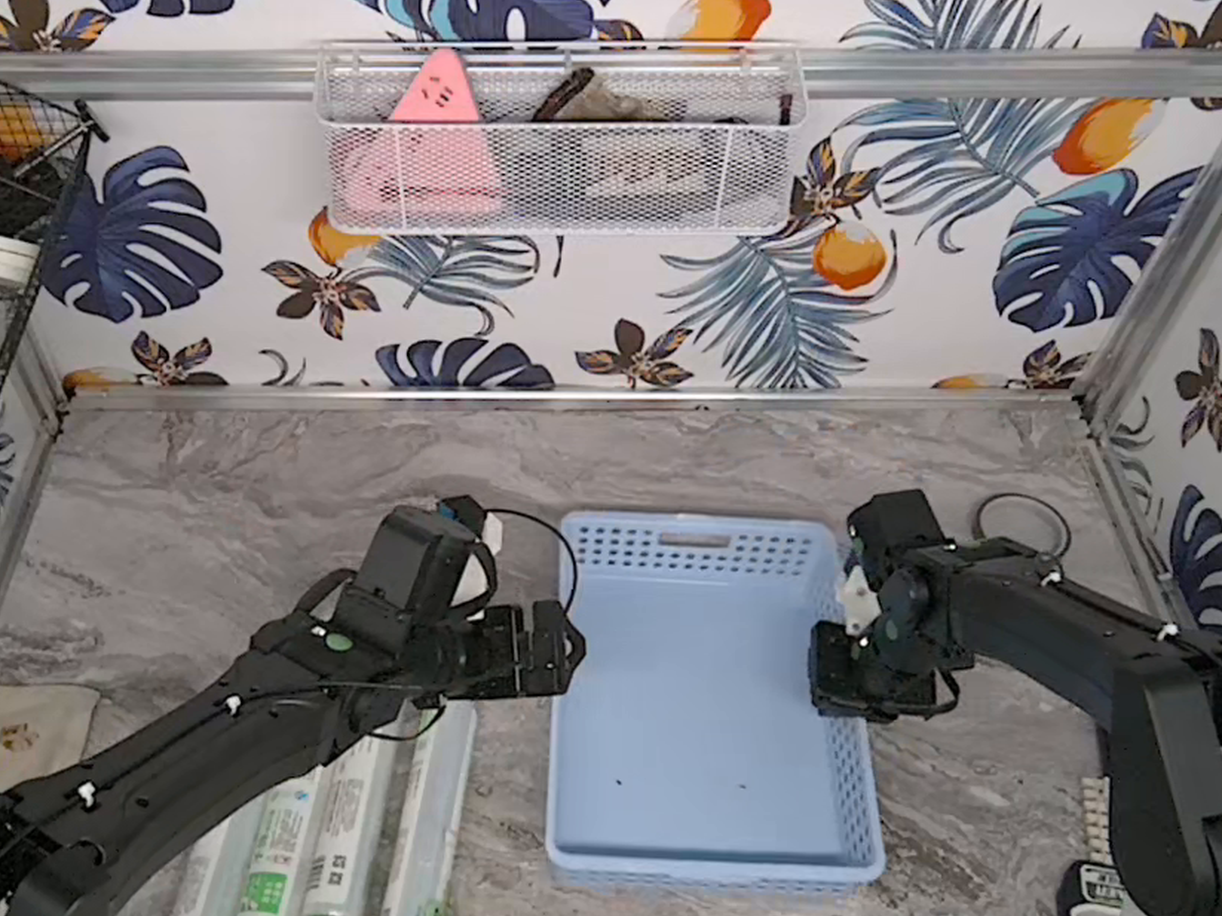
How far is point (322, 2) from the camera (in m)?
0.921
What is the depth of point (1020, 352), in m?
1.235
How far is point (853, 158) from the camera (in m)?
1.040
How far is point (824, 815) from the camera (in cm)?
93.6
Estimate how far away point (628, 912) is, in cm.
88.1
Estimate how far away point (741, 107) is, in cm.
94.8
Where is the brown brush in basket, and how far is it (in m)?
(578, 97), 0.923 m
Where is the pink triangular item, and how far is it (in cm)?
(441, 88), 90.0 cm
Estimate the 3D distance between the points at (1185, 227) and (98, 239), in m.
1.071
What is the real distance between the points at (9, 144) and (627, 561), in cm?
67.2
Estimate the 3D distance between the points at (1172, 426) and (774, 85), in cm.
58.1
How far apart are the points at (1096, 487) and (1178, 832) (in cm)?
77.5
